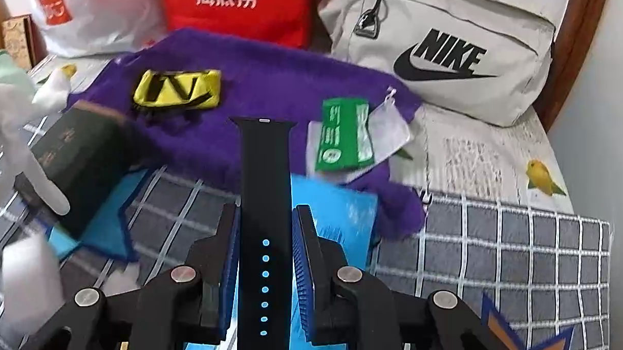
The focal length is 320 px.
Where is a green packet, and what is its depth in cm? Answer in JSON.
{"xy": [346, 147], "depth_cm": 29.9}
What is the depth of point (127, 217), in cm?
26.6
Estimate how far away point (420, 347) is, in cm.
5.9
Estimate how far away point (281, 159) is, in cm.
13.5
